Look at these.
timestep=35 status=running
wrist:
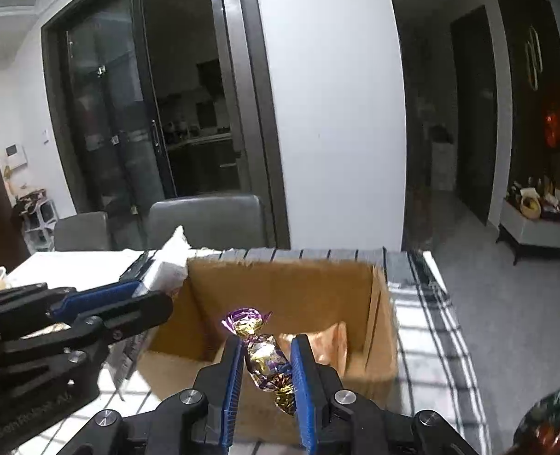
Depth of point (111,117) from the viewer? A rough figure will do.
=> 150 cm
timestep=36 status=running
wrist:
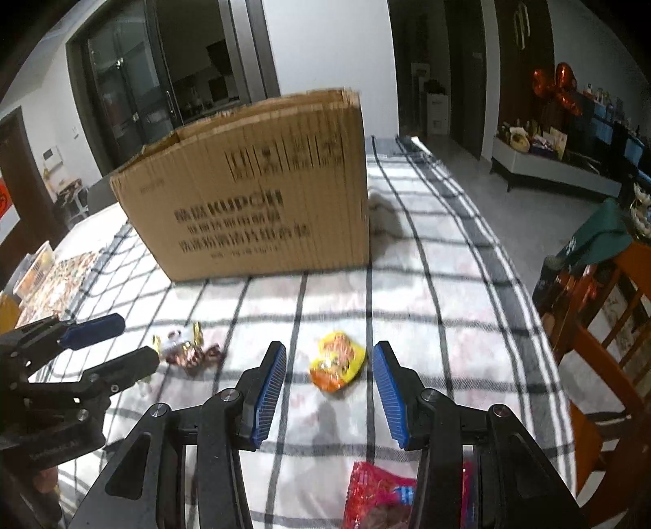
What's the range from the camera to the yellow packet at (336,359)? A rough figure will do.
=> 16 cm
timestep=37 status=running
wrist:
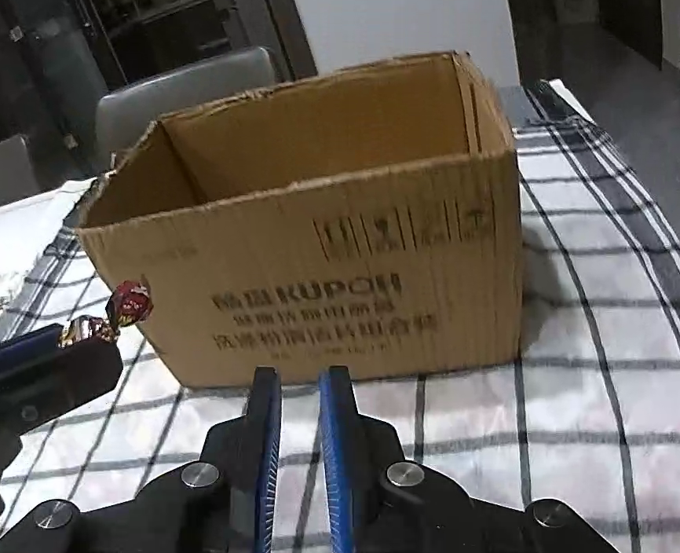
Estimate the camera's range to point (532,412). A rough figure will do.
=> 26 cm
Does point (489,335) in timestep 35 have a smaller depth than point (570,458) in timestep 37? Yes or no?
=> no
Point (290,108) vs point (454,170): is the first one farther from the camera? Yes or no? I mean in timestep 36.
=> no
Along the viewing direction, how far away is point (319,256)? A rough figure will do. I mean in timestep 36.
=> 23 cm
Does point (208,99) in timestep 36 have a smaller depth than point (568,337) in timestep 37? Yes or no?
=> no
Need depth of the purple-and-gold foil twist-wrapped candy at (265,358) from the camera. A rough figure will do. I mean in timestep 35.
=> 11 cm
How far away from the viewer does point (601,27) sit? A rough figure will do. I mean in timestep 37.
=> 270 cm
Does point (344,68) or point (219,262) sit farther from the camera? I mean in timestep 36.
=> point (344,68)
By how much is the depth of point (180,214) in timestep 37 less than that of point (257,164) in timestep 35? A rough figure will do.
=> 132 cm
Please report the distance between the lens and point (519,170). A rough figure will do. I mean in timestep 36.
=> 146 cm
